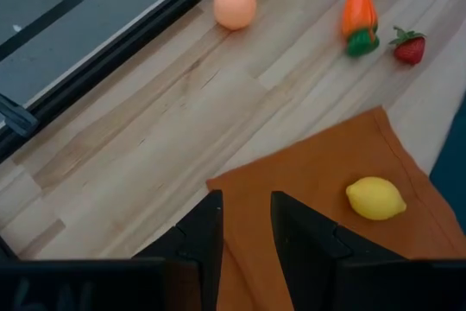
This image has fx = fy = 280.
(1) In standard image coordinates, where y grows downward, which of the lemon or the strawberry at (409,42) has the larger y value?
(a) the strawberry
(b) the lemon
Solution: b
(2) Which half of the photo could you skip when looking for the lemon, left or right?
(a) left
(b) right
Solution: a
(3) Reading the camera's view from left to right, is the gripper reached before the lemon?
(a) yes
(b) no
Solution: a
